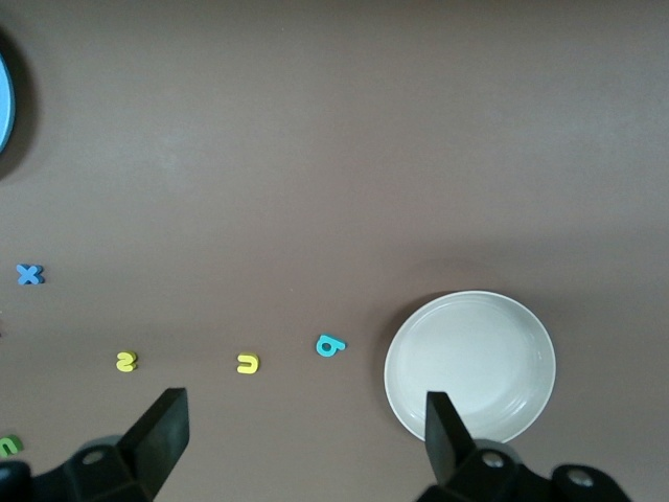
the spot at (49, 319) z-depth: 0.487 m
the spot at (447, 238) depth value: 0.464 m
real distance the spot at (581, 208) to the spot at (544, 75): 0.153 m
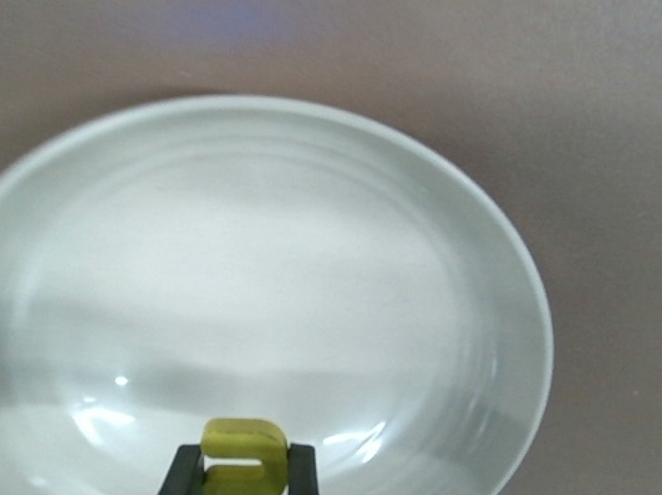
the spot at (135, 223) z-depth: 0.164 m
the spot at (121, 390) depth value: 0.189 m
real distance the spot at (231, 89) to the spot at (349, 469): 0.149 m
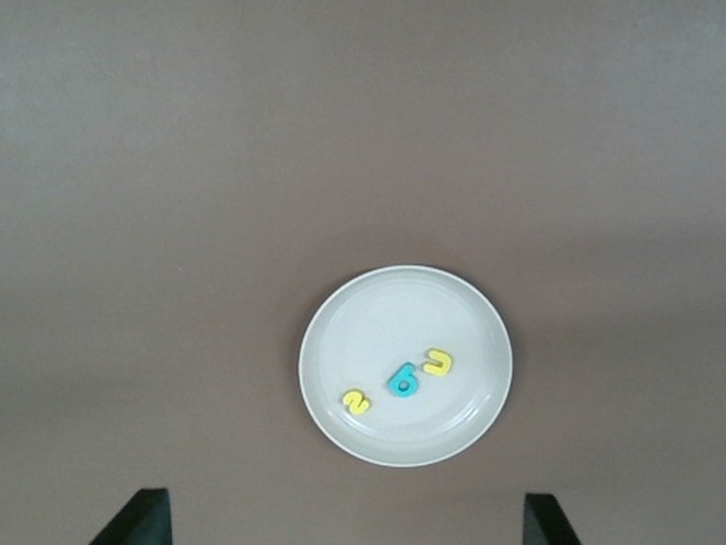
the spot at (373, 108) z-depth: 0.531 m
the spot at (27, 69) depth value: 0.526 m
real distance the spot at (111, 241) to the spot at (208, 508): 0.283 m
